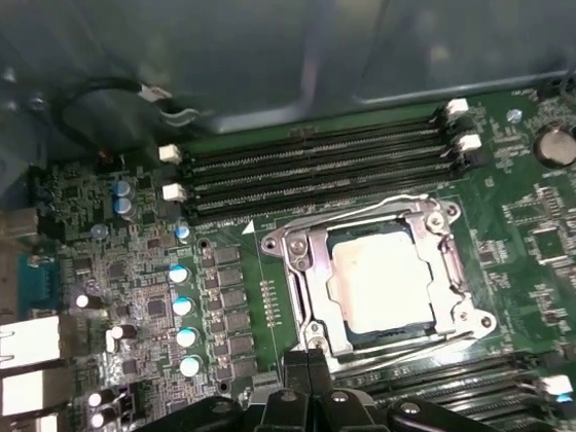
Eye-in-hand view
### Can you see the memory sockets?
Yep.

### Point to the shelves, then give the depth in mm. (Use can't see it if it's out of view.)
can't see it

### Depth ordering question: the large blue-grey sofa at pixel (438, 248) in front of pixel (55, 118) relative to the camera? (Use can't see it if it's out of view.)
can't see it

### Give the pixel coordinates of the cpu. (Use can't see it if it's out of view.)
(382, 282)

### Is pixel (337, 186) nearer than 100 mm to the camera or not?
Nope.

